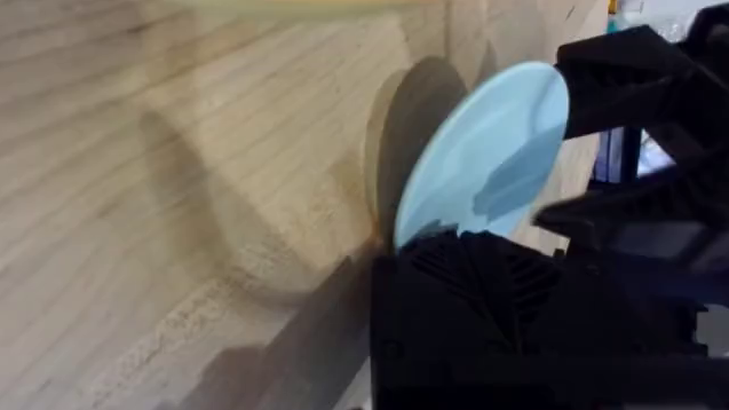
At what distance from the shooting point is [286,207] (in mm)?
125

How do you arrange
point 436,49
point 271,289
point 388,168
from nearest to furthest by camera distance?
1. point 271,289
2. point 388,168
3. point 436,49

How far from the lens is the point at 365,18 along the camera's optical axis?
147 mm

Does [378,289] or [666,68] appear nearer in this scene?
[378,289]

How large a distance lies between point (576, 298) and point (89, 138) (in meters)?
0.150

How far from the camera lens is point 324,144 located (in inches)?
5.39

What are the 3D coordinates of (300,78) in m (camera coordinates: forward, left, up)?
(0.124, 0.019, 0.038)

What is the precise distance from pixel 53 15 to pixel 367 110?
0.100m

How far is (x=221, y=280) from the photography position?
4.27 inches

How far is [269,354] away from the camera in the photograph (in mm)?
127

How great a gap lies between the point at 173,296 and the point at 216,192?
2.7cm

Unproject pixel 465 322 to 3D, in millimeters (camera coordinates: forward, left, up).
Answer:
(134, -32, -38)

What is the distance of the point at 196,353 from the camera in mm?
105

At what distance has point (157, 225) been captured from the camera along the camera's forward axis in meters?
0.092

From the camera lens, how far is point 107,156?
0.269ft

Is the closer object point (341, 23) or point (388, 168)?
point (341, 23)

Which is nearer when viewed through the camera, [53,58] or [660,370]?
[53,58]

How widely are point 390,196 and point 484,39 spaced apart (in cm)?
13.9

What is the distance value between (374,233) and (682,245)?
0.135 m

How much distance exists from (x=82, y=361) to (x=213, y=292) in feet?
0.102

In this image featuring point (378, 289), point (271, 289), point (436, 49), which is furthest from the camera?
point (436, 49)

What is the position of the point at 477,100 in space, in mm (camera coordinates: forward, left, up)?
(166, -45, 42)

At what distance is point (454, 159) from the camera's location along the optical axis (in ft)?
0.584
